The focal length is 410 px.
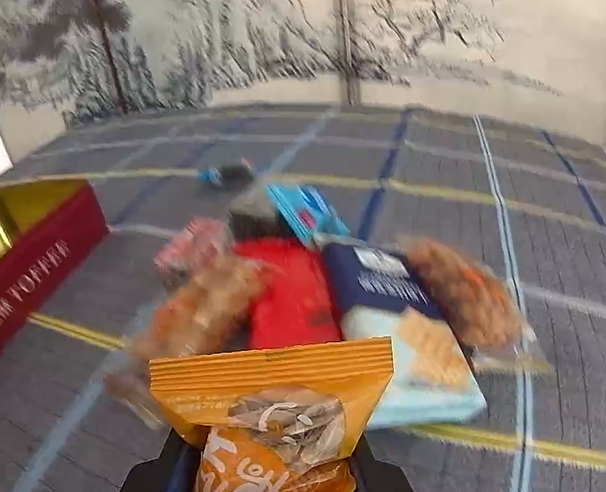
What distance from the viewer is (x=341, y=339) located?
0.585 feet

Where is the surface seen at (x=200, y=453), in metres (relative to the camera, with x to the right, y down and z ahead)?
(-0.026, 0.052, 0.090)

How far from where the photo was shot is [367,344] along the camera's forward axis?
104mm

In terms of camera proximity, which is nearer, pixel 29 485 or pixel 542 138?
pixel 29 485

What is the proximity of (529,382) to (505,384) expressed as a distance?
0.01 metres

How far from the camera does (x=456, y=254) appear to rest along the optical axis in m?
0.21

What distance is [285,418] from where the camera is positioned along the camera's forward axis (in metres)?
0.09

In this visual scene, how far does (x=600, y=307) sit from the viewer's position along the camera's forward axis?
0.668 feet

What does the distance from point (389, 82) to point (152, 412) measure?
0.67 metres

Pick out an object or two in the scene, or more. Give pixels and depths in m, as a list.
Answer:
- orange seed packet (270, 436): 0.087 m

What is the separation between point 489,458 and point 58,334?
0.800 ft

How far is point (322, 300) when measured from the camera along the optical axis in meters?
0.20

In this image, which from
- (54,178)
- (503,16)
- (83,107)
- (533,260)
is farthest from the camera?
(83,107)

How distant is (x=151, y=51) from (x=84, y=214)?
61.1 centimetres

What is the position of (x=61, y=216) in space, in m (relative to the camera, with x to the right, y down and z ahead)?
(-0.174, -0.028, 0.258)

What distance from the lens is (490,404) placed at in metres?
0.16

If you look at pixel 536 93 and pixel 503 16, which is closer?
pixel 503 16

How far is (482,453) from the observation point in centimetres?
13.7
